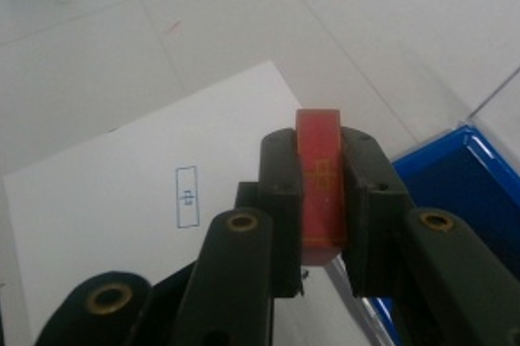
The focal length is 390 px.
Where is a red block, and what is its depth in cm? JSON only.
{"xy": [319, 127], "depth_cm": 9.9}
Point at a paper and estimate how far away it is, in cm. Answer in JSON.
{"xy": [114, 204], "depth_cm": 18.0}
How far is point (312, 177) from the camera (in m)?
0.092
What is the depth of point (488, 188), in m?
0.161
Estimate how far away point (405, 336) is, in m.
0.070
